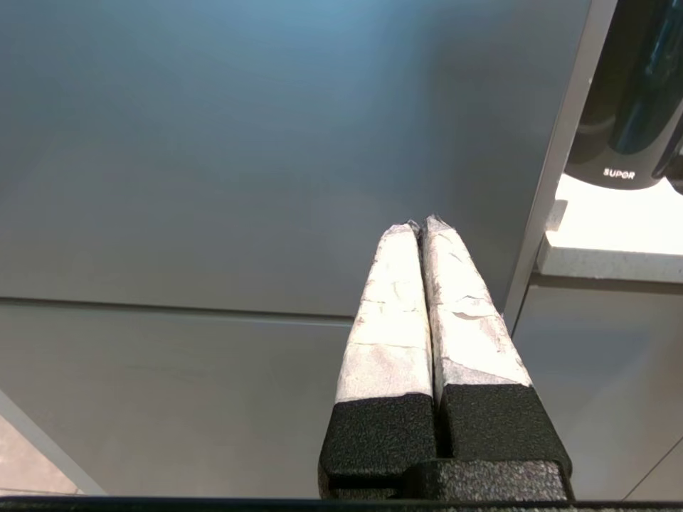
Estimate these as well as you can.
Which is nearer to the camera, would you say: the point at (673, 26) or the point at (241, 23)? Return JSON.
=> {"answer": "point at (241, 23)"}
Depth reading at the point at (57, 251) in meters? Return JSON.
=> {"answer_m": 0.404}
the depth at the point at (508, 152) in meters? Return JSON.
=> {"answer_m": 0.307}
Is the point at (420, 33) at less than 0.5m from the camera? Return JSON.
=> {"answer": true}
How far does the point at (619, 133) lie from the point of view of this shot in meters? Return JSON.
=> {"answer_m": 0.478}
